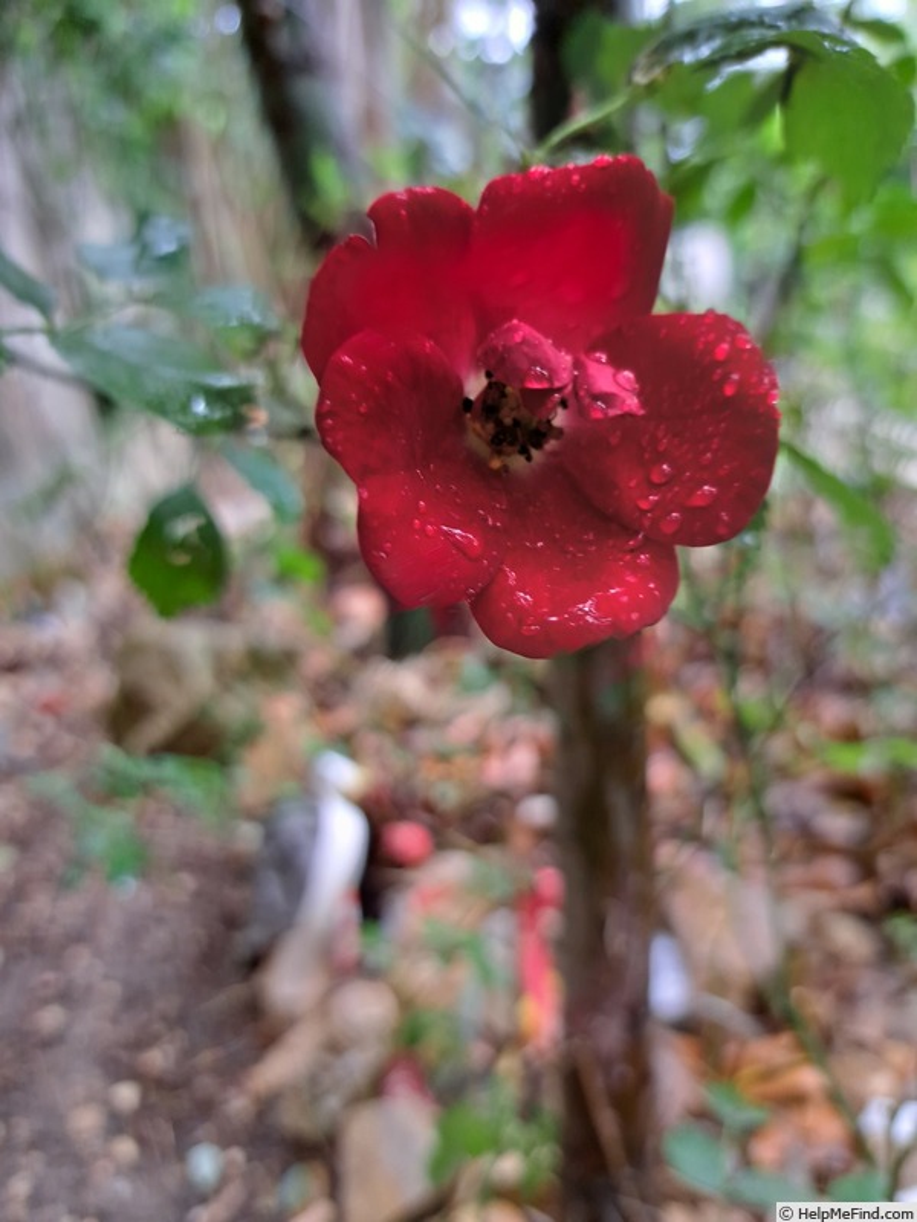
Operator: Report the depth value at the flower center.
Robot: About 0.198 m
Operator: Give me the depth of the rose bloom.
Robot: About 0.188 m
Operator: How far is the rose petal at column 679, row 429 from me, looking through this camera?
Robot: About 0.189 m
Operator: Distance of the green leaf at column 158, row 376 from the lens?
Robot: About 0.216 m
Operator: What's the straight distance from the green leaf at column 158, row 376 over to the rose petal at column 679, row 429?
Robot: About 0.087 m
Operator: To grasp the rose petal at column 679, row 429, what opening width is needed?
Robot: About 0.033 m
